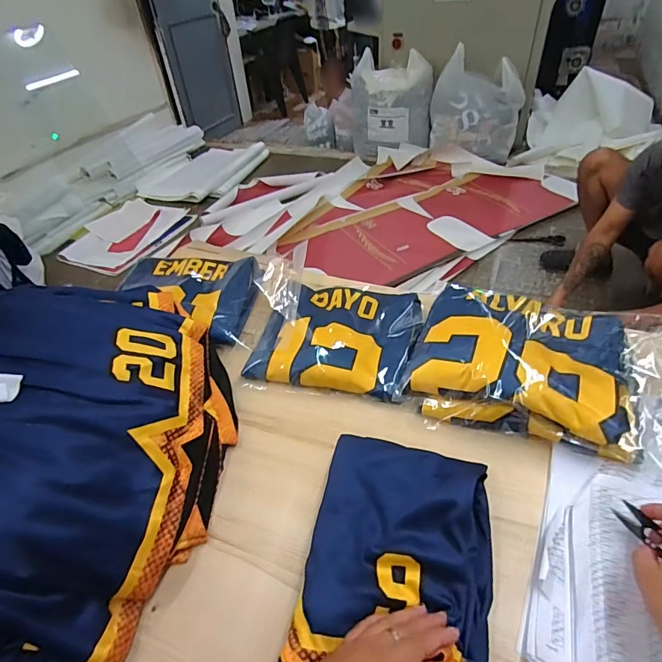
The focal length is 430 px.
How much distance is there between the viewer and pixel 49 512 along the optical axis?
0.385 m

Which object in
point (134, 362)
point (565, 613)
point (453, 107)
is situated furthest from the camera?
point (453, 107)

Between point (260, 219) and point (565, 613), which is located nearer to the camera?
point (565, 613)

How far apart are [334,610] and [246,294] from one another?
1.595ft

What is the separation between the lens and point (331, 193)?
2493 millimetres

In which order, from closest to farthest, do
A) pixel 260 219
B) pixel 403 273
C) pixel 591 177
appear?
pixel 591 177
pixel 403 273
pixel 260 219

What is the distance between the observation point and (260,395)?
1.987 feet

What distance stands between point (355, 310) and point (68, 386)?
0.394 m

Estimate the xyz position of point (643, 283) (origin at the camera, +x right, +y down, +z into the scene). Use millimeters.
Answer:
(1233, -187, 1687)

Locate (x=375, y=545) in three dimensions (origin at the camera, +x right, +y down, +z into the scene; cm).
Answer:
(4.4, 21.2, 42.3)

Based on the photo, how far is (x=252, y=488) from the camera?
0.523m

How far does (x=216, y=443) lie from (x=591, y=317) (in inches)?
20.09

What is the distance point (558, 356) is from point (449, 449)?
176 mm

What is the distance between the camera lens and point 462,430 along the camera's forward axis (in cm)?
52.7

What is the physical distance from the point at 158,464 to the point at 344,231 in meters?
1.824

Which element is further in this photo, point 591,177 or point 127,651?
point 591,177

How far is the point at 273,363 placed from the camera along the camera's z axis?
2.032ft

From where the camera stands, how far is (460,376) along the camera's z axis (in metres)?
0.526

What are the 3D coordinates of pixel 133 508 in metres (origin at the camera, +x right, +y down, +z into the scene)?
(-0.201, 0.180, 0.435)

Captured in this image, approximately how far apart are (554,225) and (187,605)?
7.399 feet

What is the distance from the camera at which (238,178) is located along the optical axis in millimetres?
2672

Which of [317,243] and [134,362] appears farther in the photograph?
[317,243]

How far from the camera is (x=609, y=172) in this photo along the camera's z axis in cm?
153.1
